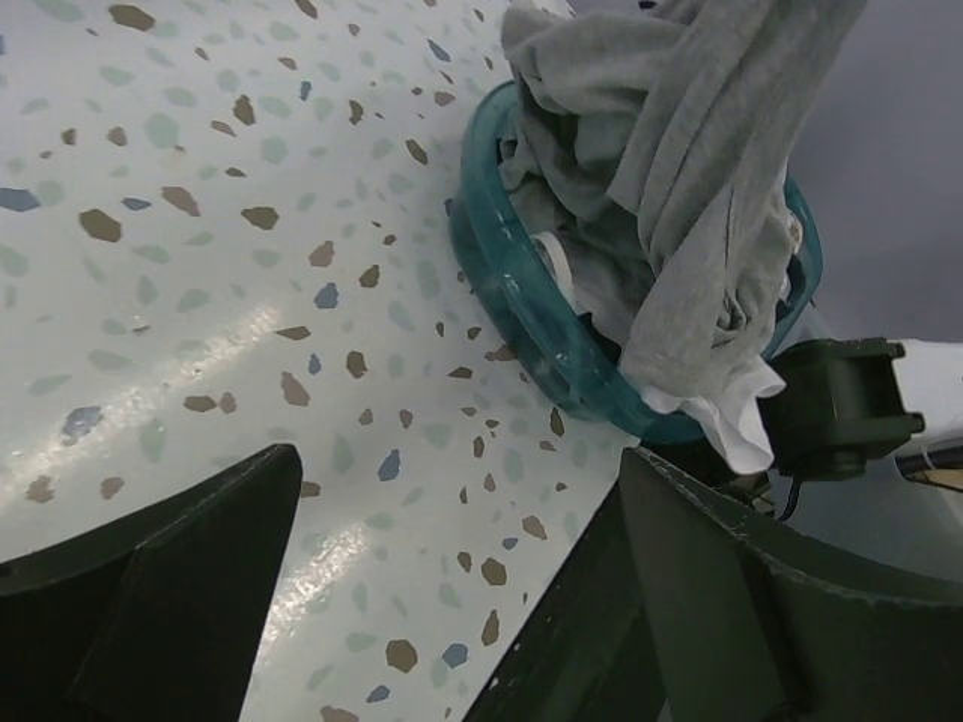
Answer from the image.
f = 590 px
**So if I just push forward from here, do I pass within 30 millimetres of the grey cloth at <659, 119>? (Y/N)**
N

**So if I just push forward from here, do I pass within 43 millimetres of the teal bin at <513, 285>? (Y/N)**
N

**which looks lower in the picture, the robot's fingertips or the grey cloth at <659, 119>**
In the picture, the robot's fingertips appear lower than the grey cloth at <659, 119>.

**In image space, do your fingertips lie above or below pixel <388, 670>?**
The fingertips appear above pixel <388, 670> in the photo.

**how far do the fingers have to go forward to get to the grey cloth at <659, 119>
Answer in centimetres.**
Still 15.7 centimetres.

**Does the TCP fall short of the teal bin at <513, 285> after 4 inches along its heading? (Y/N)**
Y

